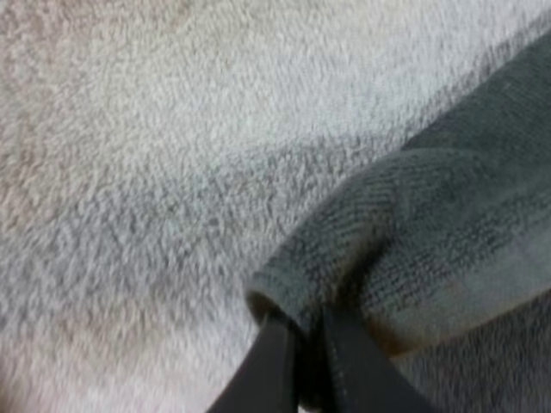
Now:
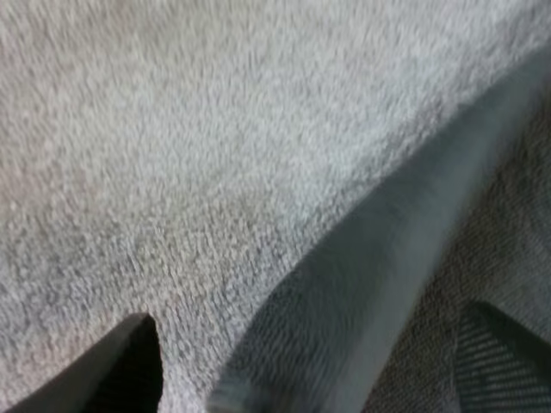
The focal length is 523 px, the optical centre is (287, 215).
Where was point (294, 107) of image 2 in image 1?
out of view
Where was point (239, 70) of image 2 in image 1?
out of view
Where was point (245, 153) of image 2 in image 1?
out of view
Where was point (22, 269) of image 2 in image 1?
out of view
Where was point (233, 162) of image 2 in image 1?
out of view
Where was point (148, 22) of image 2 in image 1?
out of view
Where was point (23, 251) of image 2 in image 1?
out of view
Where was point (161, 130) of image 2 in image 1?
out of view
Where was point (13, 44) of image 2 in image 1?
out of view
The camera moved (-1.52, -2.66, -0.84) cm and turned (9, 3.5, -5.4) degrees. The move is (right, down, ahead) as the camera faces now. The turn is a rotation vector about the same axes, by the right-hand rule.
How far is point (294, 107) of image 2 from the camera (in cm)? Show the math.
Same point in image 1: out of view, so can't triangulate
Depth by eye ≈ 18.7 cm
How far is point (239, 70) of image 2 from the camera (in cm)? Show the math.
Same point in image 1: out of view, so can't triangulate
Depth by eye ≈ 18.1 cm
